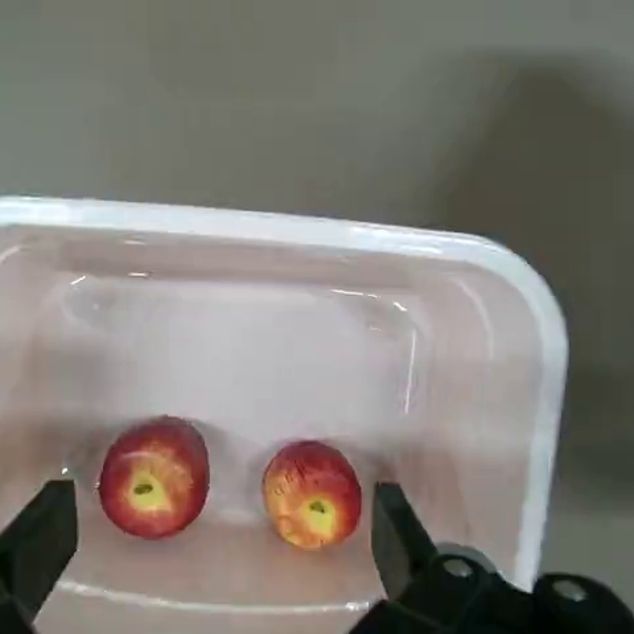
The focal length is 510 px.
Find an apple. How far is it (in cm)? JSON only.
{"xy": [153, 476], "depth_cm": 32.2}
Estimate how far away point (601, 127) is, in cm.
37.3
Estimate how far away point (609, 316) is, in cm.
38.5
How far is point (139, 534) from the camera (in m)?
0.323
